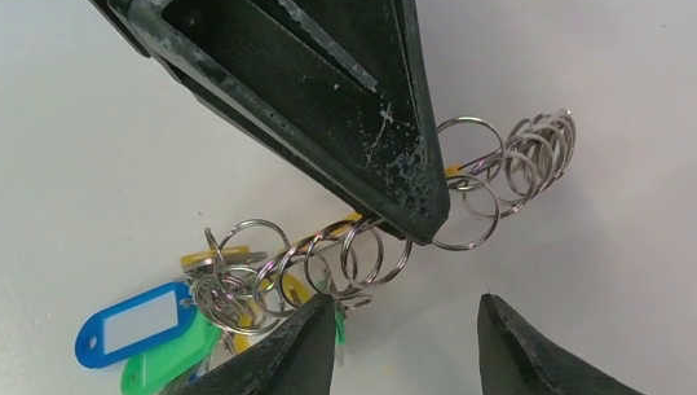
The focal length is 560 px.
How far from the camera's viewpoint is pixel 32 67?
0.814 ft

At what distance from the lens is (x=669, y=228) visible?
26.9cm

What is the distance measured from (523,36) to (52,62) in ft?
0.74

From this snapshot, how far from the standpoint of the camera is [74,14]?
260 mm

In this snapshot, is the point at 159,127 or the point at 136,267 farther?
the point at 159,127

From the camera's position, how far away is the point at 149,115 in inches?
9.78

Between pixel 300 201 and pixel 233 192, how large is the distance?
1.10 inches

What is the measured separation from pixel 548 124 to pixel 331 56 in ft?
0.23

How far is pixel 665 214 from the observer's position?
0.27m

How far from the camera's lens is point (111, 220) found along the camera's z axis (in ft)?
0.75

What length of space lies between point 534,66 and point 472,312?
0.459 feet

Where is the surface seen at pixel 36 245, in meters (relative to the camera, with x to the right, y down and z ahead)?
(-0.116, 0.019, 0.222)

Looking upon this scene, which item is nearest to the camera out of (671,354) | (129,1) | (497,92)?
(129,1)

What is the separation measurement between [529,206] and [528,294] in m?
0.04

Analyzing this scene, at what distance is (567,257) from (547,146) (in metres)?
0.12

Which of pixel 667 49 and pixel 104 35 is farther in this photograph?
pixel 667 49

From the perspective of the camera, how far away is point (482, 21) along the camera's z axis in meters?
0.30

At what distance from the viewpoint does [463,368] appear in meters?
0.23

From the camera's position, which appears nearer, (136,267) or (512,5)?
(136,267)

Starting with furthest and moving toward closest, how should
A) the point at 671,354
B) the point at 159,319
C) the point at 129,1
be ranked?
the point at 671,354 > the point at 159,319 > the point at 129,1

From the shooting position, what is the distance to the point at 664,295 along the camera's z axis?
0.25 metres

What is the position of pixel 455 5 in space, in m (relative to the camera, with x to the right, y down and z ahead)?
(0.058, -0.101, 0.299)

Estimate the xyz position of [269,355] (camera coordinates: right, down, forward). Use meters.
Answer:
(-0.014, 0.028, 0.099)
